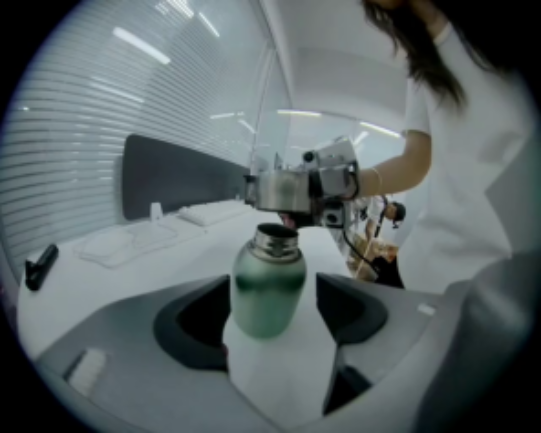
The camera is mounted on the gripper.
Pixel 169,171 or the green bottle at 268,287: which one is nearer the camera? the green bottle at 268,287
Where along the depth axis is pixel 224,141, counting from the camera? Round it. approx. 62 centimetres
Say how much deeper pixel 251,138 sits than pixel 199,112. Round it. approx. 48 centimetres
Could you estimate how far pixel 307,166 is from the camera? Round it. approx. 20 centimetres
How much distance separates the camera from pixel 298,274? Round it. approx. 7 centimetres
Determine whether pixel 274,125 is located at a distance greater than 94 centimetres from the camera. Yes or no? yes
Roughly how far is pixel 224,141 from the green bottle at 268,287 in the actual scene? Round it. approx. 75 centimetres
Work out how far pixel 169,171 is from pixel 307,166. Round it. approx. 43 centimetres
